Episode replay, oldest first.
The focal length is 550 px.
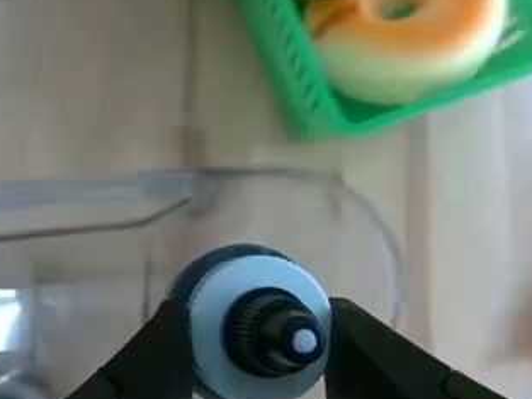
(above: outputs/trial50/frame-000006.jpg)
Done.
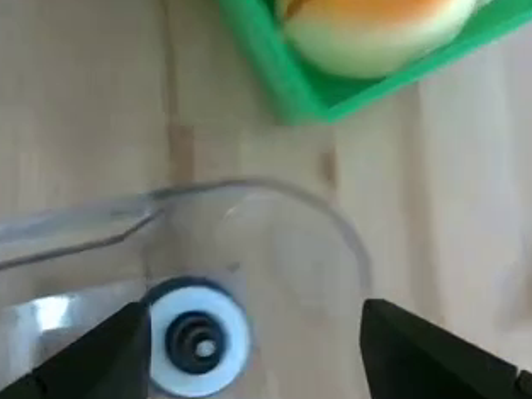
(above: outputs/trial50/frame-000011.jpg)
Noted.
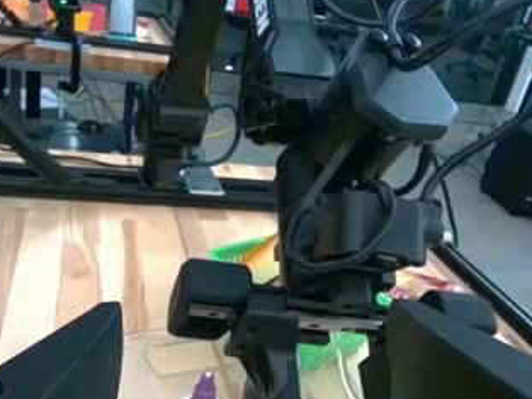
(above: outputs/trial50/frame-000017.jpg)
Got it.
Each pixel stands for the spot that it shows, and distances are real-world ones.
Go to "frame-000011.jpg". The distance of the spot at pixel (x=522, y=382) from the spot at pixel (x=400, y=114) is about 211 mm.
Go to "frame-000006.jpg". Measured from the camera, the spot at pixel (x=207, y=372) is 98 mm away.
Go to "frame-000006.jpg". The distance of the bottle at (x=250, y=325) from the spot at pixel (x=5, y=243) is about 157 mm.
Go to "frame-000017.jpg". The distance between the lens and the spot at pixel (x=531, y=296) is 2604 mm.
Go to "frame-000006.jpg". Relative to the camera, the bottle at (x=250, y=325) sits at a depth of 95 mm.
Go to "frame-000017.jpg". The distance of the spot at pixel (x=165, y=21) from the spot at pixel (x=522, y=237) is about 2298 mm.
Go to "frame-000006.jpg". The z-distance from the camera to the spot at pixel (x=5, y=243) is 214 mm.
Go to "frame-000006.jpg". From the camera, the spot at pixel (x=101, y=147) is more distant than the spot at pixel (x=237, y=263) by 132 mm.
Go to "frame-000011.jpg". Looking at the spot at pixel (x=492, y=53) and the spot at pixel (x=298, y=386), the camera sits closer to the spot at pixel (x=298, y=386).
